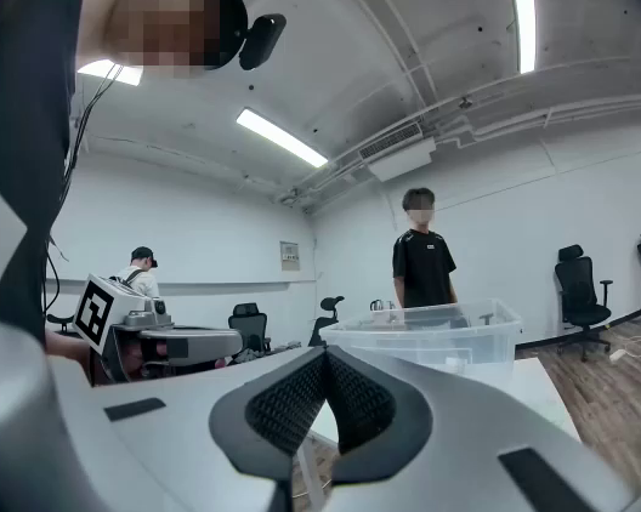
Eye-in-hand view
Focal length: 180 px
Q: From the camera, how far is the black shirt near [423, 263]? Answer in metres. Digits only. It may not be in the frame, in which case answer "N/A".
A: 1.14
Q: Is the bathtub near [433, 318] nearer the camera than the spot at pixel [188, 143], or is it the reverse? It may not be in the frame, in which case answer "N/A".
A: N/A
